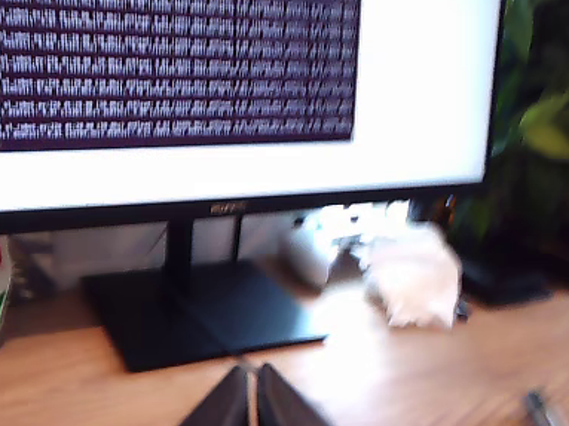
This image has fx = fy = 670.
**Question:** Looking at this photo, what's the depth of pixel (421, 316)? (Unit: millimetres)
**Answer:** It's 638 mm away.

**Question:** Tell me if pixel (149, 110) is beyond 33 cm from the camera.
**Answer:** Yes.

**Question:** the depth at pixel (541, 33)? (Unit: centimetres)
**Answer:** Its depth is about 77.4 cm.

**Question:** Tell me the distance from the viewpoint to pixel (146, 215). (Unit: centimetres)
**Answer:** I'd estimate 51.9 cm.

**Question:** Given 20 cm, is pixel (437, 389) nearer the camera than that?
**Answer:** No.

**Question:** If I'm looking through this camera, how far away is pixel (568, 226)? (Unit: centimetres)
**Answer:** Roughly 85.3 cm from the viewpoint.

